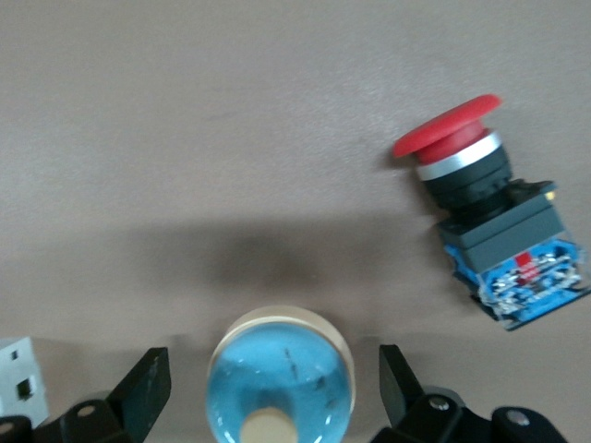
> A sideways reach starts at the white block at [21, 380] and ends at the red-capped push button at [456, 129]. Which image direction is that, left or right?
Right.
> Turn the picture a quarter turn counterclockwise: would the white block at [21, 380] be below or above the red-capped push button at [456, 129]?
Below.
